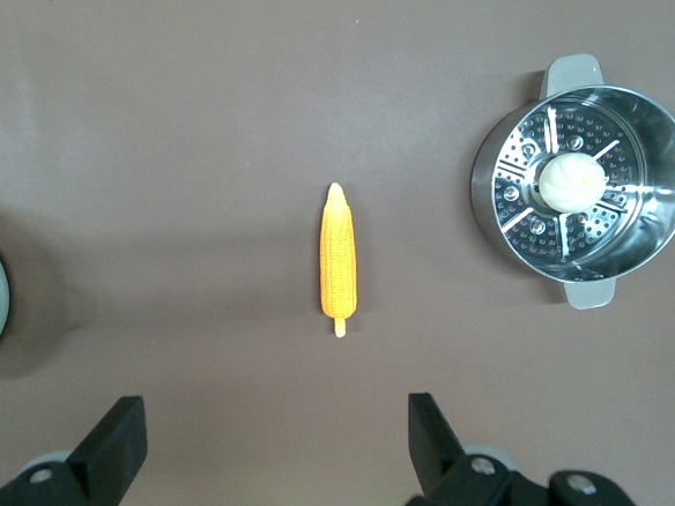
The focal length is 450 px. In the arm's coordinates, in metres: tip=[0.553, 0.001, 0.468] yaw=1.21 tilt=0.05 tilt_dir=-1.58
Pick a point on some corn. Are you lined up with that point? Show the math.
Corn: pixel (336, 228)
Where the gripper would land: (313, 236)
Gap right in the image ≈ 0.032 m
Gap up in the image ≈ 0.014 m
Image right, in the arm's axes = (cos(yaw), sin(yaw)) = (cos(1.21), sin(1.21)) = (0.353, 0.936)
Image up, in the arm's axes = (-sin(yaw), cos(yaw)) = (-0.936, 0.353)
Move = gap right · image right + gap up · image up = 0.032 · (0.353, 0.936) + 0.014 · (-0.936, 0.353) = (-0.002, 0.035) m
Goal = tip + move = (0.553, 0.001) + (-0.002, 0.035) = (0.551, 0.036) m
Length of the move = √((-0.002)² + 0.035²) = 0.035 m
Lined up (within 0.02 m)? 0.035 ≥ 0.02, so no
